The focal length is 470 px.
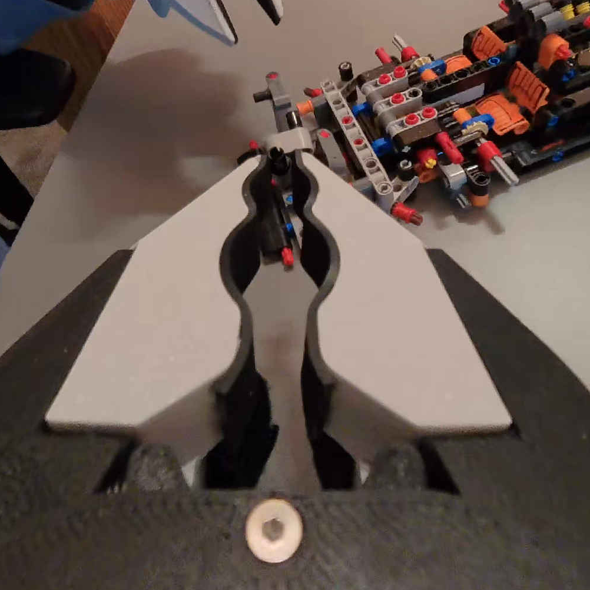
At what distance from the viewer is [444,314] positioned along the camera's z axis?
8.3cm

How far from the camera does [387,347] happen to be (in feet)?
0.255

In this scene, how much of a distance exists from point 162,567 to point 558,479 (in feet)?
0.154

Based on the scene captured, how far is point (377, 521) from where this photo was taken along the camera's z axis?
0.185 ft

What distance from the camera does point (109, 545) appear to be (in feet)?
0.175

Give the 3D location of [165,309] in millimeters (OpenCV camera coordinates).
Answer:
(-22, 2, 82)

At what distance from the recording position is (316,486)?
0.620 feet

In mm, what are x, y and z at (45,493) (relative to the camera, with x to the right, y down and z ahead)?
(-30, 22, 61)

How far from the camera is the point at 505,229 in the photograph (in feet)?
0.692

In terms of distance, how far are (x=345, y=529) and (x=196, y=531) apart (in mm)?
16

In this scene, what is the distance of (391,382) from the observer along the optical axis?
7.4cm

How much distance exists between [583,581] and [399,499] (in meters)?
0.018

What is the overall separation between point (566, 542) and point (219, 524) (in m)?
0.038

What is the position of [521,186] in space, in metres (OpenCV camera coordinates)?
(0.104, -0.052, 0.217)

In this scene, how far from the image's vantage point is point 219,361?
0.075 meters

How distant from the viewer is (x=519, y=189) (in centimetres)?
21.7
